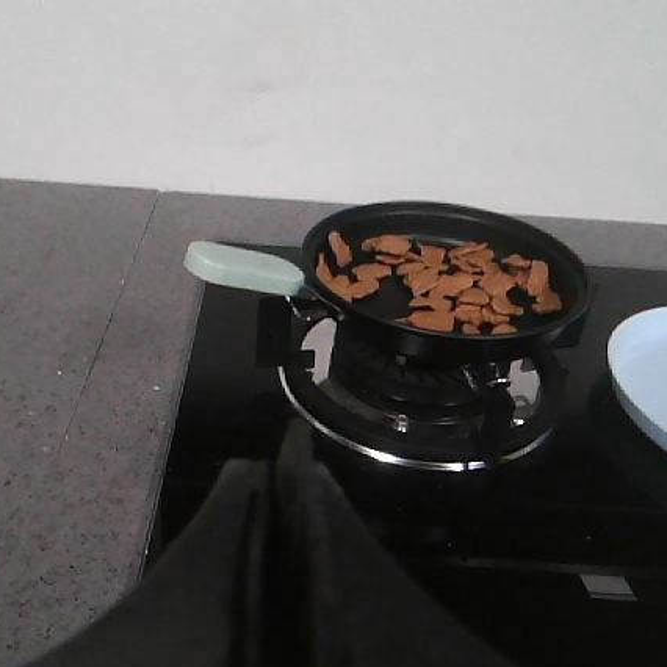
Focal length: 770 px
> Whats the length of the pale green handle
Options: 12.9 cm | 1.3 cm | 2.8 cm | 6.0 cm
6.0 cm
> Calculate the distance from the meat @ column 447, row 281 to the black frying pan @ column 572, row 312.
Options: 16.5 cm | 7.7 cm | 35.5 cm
7.7 cm
